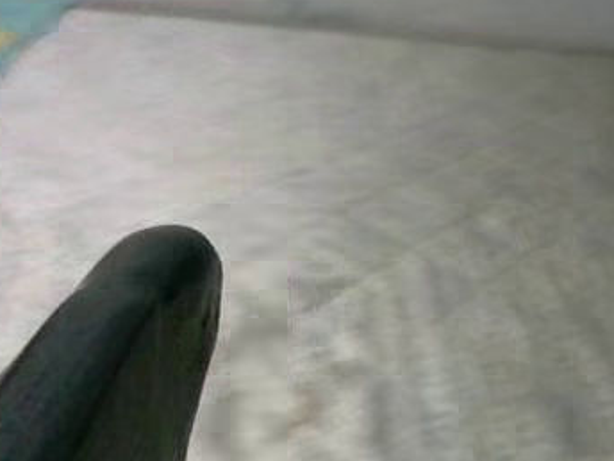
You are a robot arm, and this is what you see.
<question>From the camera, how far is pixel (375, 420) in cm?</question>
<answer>It's 58.9 cm away.</answer>
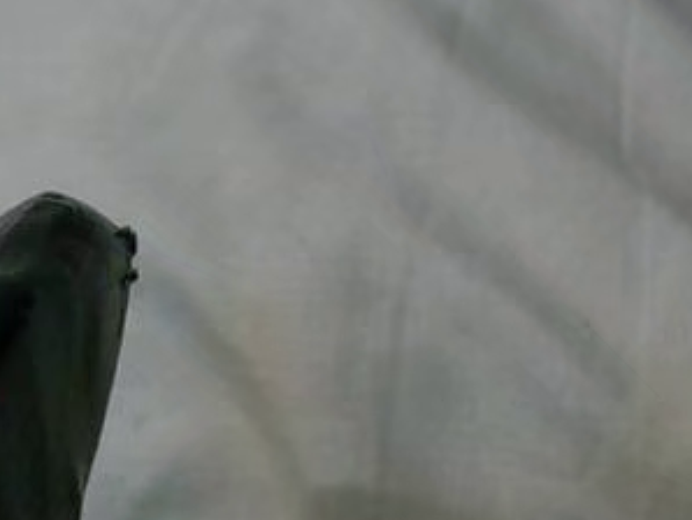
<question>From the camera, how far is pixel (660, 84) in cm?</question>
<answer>It's 18.0 cm away.</answer>
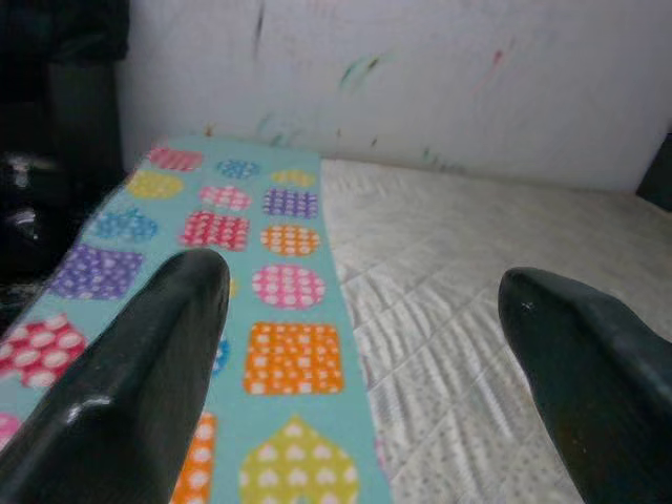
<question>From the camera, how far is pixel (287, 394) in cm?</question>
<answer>It's 57.1 cm away.</answer>
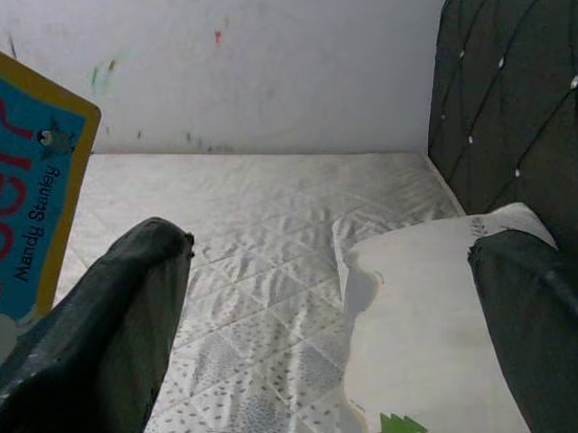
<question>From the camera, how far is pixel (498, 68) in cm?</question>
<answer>It's 86.0 cm away.</answer>
